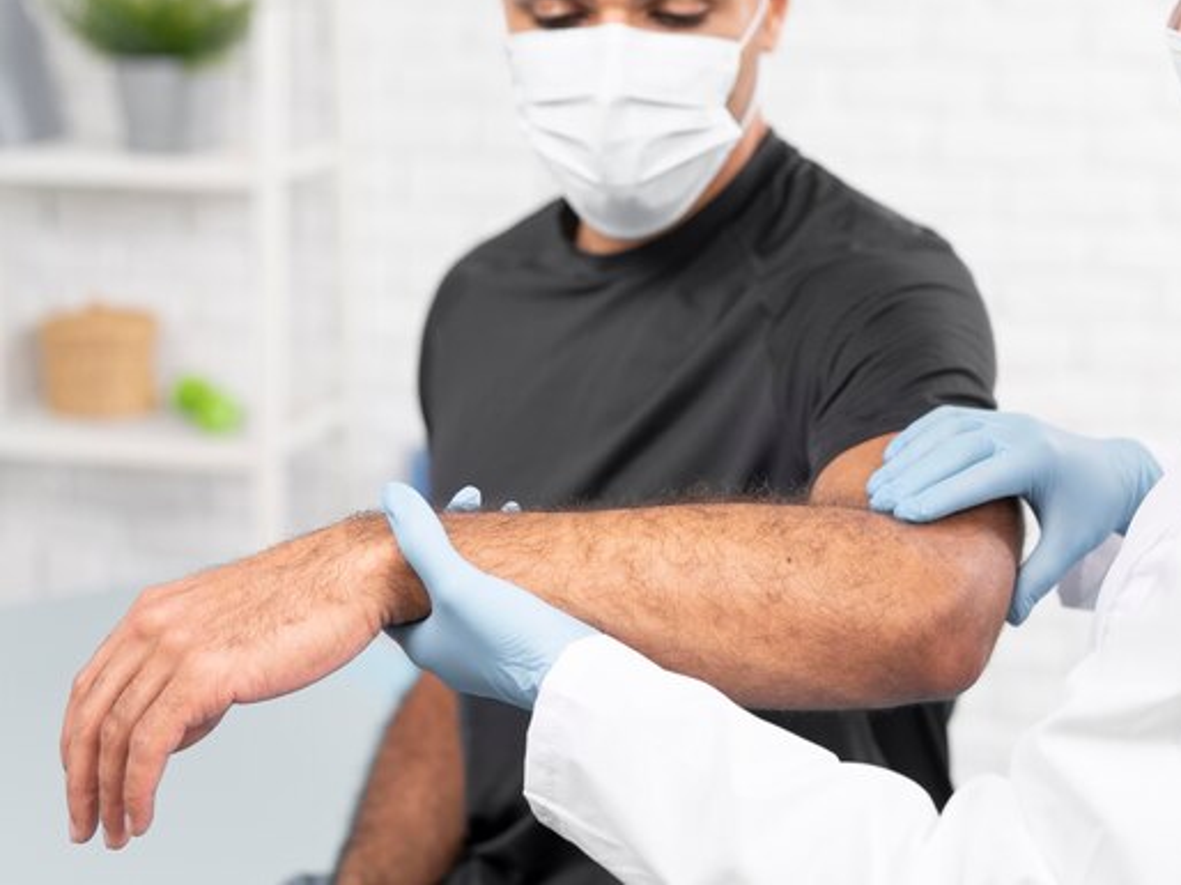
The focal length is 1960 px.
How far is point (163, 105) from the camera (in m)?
3.344
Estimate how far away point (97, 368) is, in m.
3.471
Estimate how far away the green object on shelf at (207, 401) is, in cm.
346.9
